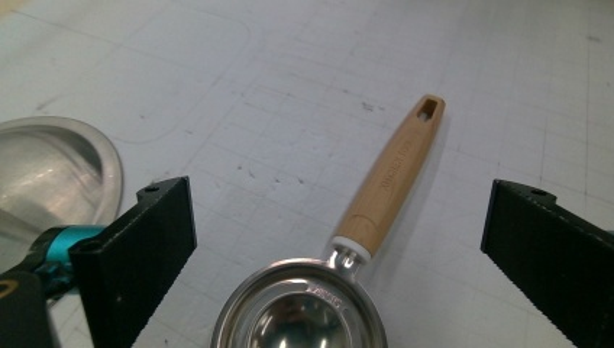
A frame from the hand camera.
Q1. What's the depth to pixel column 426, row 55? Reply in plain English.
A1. Its depth is about 9.7 inches.

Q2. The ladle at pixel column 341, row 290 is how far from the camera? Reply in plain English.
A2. I'd estimate 5.7 inches.

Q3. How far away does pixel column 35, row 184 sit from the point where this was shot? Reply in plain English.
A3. Estimated at 7.3 inches.

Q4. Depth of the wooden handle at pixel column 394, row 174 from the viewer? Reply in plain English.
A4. Depth: 6.6 inches.

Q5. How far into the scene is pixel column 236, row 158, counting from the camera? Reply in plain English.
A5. Roughly 7.8 inches.

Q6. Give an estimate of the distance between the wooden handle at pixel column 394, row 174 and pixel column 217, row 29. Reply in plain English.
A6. Somewhere around 8.0 inches.

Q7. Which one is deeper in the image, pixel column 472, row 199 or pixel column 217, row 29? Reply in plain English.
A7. Pixel column 217, row 29, by depth.

